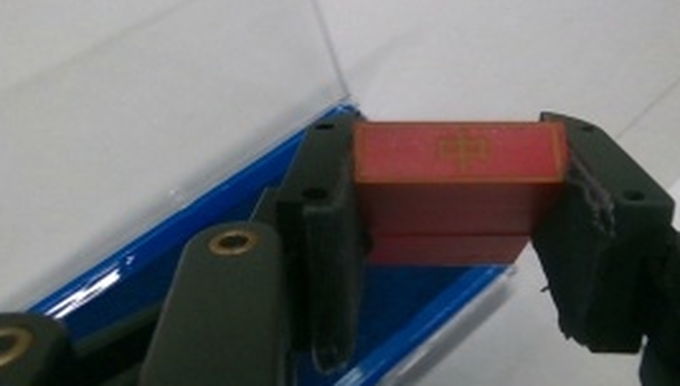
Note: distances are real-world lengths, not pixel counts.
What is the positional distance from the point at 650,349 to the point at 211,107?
185mm

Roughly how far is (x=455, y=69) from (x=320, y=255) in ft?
0.541

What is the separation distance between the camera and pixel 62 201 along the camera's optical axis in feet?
0.683

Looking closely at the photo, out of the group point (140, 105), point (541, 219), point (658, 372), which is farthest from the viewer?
point (140, 105)

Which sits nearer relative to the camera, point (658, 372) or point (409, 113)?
point (658, 372)

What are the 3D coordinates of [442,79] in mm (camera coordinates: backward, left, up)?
(-224, -43, 46)

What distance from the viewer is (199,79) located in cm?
23.2

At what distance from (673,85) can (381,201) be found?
7.15 inches

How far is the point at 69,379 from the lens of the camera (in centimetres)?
6.6

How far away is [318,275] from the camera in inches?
3.27

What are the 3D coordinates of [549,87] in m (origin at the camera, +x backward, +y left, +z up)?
(-0.219, -0.086, 0.043)

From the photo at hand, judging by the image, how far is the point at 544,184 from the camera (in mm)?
93

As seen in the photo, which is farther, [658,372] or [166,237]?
[166,237]

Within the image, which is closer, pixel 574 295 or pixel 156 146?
pixel 574 295

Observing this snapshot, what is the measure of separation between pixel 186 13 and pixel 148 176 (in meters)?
0.081

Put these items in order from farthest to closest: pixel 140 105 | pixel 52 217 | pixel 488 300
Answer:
pixel 140 105, pixel 52 217, pixel 488 300

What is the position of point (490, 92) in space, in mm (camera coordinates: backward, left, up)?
(-220, -62, 41)

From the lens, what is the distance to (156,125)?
22.2 cm

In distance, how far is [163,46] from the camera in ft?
0.793

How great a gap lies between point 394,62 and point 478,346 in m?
0.122

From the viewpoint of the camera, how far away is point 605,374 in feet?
0.534

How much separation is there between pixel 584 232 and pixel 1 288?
7.33 inches

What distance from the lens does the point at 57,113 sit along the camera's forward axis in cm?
22.8
